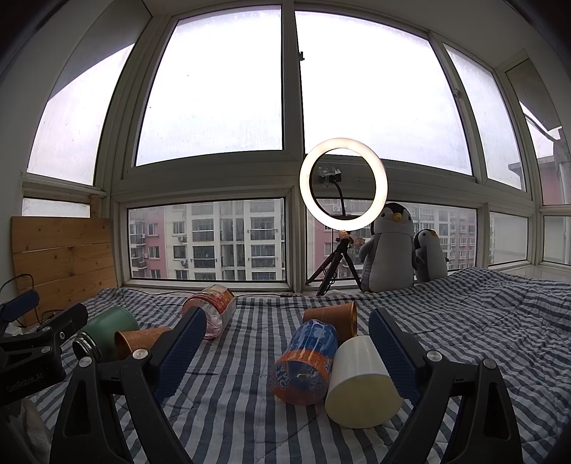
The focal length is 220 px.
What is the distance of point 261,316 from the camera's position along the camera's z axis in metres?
0.477

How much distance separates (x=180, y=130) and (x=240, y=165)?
302 mm

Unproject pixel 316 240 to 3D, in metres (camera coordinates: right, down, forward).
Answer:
(0.102, -0.023, 0.733)

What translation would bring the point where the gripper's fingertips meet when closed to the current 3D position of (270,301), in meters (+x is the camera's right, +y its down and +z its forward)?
(-0.042, 0.102, 0.425)

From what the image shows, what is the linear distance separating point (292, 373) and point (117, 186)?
884mm

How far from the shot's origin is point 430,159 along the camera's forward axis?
74.6 centimetres

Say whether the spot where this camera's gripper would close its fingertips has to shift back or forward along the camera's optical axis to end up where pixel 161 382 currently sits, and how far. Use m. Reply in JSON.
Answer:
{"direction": "back", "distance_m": 0.069}

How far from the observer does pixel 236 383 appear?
238 mm

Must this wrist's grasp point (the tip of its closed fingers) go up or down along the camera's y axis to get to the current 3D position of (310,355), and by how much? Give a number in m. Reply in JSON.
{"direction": "down", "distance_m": 0.078}

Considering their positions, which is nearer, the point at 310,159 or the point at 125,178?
the point at 310,159

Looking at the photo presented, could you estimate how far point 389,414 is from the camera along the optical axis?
0.481 ft

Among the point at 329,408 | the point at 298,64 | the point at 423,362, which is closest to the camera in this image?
the point at 423,362

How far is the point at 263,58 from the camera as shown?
0.655 metres

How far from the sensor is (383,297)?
55.3cm

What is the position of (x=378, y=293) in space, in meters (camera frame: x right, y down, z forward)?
(0.263, 0.131, 0.582)

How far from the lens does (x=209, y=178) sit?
2.188 ft

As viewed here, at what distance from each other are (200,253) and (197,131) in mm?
447

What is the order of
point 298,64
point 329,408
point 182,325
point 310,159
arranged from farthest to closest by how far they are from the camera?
point 298,64
point 310,159
point 329,408
point 182,325

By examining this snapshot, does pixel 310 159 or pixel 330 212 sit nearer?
pixel 310 159

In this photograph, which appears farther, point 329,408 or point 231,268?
point 231,268

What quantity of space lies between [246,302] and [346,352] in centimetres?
37.4

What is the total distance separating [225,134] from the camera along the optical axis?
2.236 ft

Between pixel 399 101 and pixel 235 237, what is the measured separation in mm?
900

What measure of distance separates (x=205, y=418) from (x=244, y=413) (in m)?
0.043

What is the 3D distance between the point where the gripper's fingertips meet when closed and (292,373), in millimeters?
115

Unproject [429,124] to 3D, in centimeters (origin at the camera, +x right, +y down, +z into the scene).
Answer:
(65.5, -55.9, 73.1)

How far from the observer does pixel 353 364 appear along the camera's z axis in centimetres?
17.9
